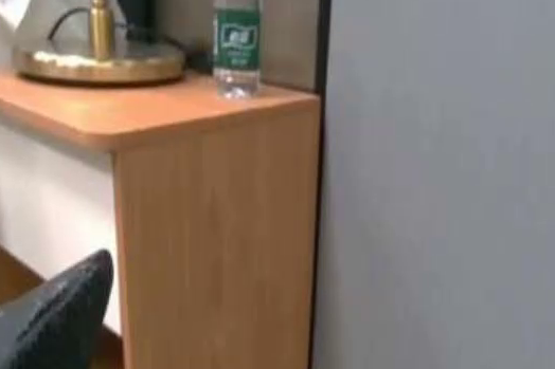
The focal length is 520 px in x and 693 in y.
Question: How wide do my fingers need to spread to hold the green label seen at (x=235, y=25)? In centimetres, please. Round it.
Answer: 5

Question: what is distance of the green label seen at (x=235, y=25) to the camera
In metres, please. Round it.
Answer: 0.61

